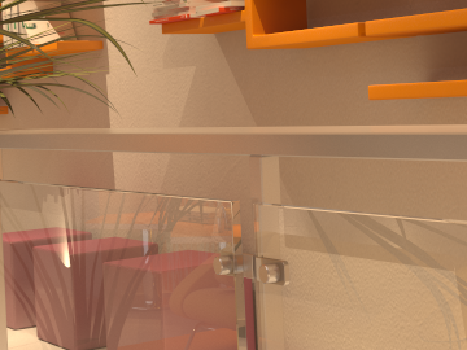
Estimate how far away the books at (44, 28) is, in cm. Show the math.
Opposite edges: (20, 28), (63, 28)
True size ~ 19.7 cm
Apparent size = 63 - 20 = 43 px
Focal length ~ 1150 px
Distance = focal length * true size / apparent size = 1150 * 19.7 / 43 = 526.9 cm
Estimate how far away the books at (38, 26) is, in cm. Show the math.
Opposite edges: (11, 38), (60, 38)
True size ~ 22.5 cm
Apparent size = 60 - 11 = 49 px
Distance = focal length * true size / apparent size = 1150 * 22.5 / 49 = 528.1 cm
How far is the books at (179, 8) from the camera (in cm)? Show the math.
Opposite edges: (152, 14), (214, 1)
True size ~ 22.6 cm
Apparent size = sqrt((214 - 152)**2 + (14 - 1)**2) = 63 px
Distance = focal length * true size / apparent size = 1150 * 22.6 / 63 = 412.5 cm
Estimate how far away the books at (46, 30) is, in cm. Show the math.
Opposite edges: (24, 36), (75, 28)
True size ~ 23.7 cm
Apparent size = sqrt((75 - 24)**2 + (36 - 28)**2) = 52 px
Distance = focal length * true size / apparent size = 1150 * 23.7 / 52 = 524.1 cm
